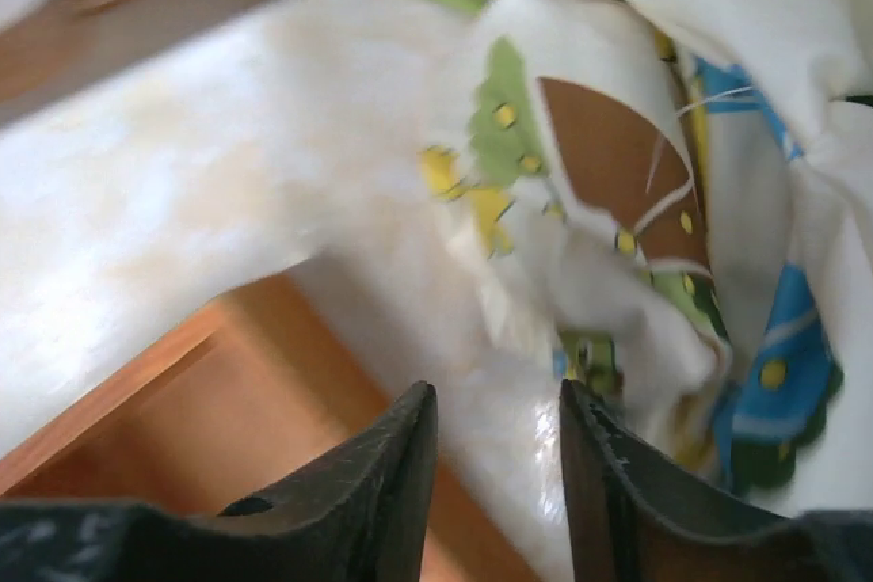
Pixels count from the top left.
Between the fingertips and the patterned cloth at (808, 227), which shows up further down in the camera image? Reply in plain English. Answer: The fingertips are further down in the camera image.
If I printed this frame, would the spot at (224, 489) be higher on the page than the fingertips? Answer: No.
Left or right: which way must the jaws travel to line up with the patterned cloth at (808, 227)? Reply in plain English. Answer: The patterned cloth at (808, 227)? right.
